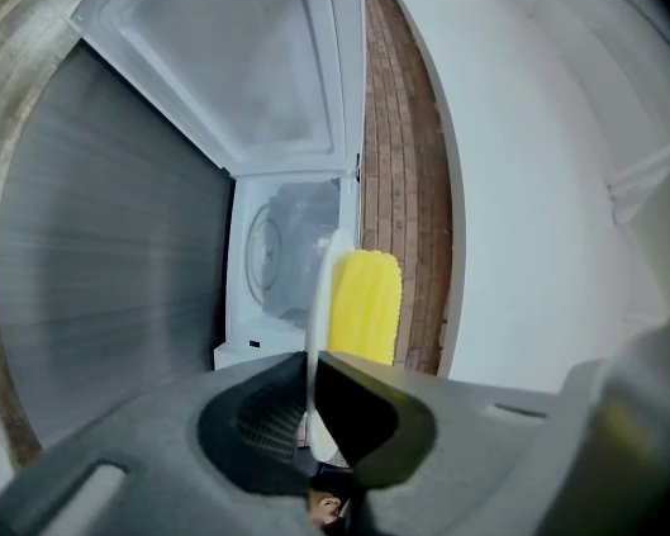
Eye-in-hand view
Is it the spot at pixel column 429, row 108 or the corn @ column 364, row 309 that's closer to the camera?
Checking the spot at pixel column 429, row 108 against the corn @ column 364, row 309, the one with less depth is the corn @ column 364, row 309.
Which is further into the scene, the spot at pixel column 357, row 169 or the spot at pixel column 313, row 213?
In this photo, of the spot at pixel column 357, row 169 and the spot at pixel column 313, row 213, the more distant one is the spot at pixel column 313, row 213.
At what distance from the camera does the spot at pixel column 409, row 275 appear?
The spot at pixel column 409, row 275 lies at roughly 76.8 centimetres from the camera.
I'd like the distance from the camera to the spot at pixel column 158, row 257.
The distance from the camera to the spot at pixel column 158, row 257 is 18.7 centimetres.
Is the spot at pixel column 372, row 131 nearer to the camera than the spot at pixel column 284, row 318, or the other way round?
Comparing how far the spot at pixel column 284, row 318 and the spot at pixel column 372, row 131 are from the camera, the nearer is the spot at pixel column 284, row 318.
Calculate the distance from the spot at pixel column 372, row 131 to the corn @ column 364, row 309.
The distance of the spot at pixel column 372, row 131 from the corn @ column 364, row 309 is about 92.9 centimetres.
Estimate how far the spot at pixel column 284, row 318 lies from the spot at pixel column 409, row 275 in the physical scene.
Taking depth into account, the spot at pixel column 409, row 275 and the spot at pixel column 284, row 318 are 57.0 centimetres apart.
